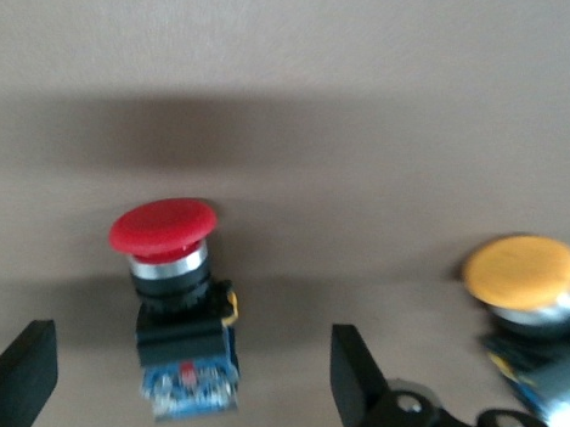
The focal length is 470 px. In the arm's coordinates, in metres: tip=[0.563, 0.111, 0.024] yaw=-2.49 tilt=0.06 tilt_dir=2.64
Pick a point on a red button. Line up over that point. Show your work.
Red button: at (162, 279)
Going straight down, the gripper lands at: (198, 328)
Gap right in the image ≈ -0.012 m
Gap up in the image ≈ 0.019 m
Image right, in the arm's axes = (cos(yaw), sin(yaw)) = (cos(-2.49), sin(-2.49)) = (-0.795, -0.606)
Image up, in the arm's axes = (-sin(yaw), cos(yaw)) = (0.606, -0.795)
Move = gap right * image right + gap up * image up = -0.012 * (-0.795, -0.606) + 0.019 * (0.606, -0.795) = (0.021, -0.008) m
Target = tip + move = (0.563, 0.111) + (0.021, -0.008) = (0.584, 0.103) m
Length of the move = sqrt(0.021^2 + (-0.008)^2) = 0.022 m
Lined up already (within 0.02 m)? 0.022 >= 0.02, so no
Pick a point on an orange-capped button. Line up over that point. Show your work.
Orange-capped button: at (529, 291)
Going straight down, the gripper lands at: (198, 328)
Gap right in the image ≈ 0.120 m
Gap up in the image ≈ 0.011 m
Image right, in the arm's axes = (cos(yaw), sin(yaw)) = (cos(-2.49), sin(-2.49)) = (-0.795, -0.606)
Image up, in the arm's axes = (-sin(yaw), cos(yaw)) = (0.606, -0.795)
Move = gap right * image right + gap up * image up = 0.120 * (-0.795, -0.606) + 0.011 * (0.606, -0.795) = (-0.089, -0.081) m
Target = tip + move = (0.563, 0.111) + (-0.089, -0.081) = (0.474, 0.030) m
Length of the move = sqrt((-0.089)^2 + (-0.081)^2) = 0.120 m
Lined up already (within 0.02 m)? 0.120 >= 0.02, so no
